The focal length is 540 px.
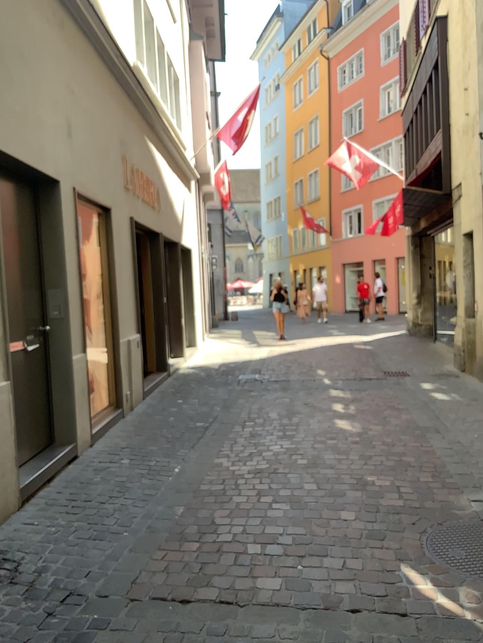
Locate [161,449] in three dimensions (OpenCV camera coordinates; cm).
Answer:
(-72, 114, 478)

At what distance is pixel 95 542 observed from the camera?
3057 millimetres

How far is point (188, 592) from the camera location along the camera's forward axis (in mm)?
2506

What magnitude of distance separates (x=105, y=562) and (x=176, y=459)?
167 cm

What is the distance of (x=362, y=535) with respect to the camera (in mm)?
3006

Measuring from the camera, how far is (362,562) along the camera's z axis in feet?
8.89

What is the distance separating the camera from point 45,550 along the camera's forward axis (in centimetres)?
297

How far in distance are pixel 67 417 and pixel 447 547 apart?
10.2ft

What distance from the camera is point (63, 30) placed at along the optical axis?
4727 millimetres

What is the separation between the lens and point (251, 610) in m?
2.35

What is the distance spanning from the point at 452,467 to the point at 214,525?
1.96 metres

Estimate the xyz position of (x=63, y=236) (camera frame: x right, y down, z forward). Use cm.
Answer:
(-147, -68, 446)

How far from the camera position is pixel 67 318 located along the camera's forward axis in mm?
4555

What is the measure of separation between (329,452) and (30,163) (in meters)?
3.20

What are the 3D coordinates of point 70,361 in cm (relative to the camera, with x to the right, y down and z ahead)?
(-145, 36, 460)

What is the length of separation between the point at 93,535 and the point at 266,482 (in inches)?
49.5

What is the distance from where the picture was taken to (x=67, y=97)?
476 cm
